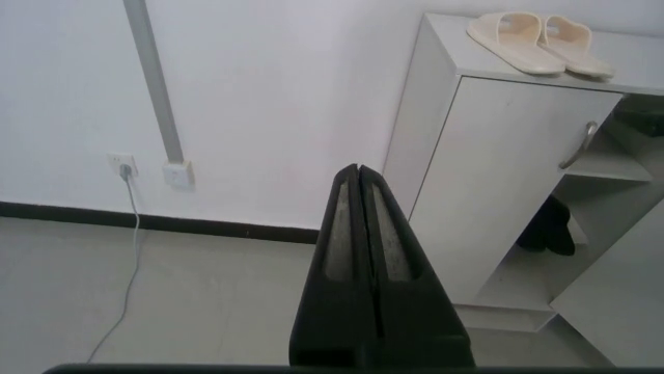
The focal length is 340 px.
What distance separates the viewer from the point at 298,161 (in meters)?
0.999

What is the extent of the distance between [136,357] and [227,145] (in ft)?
1.990

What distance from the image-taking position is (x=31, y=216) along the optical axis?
1164mm

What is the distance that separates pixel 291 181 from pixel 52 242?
32.70 inches

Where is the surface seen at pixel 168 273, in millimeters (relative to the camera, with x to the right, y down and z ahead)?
(-522, 263, 1090)

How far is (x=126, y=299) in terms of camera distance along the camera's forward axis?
40.28 inches

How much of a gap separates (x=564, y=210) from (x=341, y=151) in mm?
620

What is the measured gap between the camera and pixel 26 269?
1.052 metres

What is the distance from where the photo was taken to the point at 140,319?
0.992m

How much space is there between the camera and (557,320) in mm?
1151

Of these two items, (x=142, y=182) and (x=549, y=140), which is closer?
(x=549, y=140)

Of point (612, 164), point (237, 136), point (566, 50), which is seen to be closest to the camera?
point (566, 50)

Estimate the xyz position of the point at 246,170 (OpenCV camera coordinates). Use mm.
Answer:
(-253, -65, 1026)

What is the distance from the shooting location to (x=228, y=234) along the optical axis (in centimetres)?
119.5

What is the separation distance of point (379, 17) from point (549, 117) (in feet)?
1.357

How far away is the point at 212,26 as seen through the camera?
2.486ft

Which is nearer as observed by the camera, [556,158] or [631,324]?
[556,158]

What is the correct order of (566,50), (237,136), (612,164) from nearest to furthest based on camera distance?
(566,50), (612,164), (237,136)

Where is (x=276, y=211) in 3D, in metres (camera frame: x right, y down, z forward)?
(-0.179, 0.064, 1.136)

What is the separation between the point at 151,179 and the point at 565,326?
4.752 feet

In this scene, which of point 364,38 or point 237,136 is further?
point 237,136

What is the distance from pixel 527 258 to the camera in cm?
109.6

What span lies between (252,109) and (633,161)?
91.8 cm
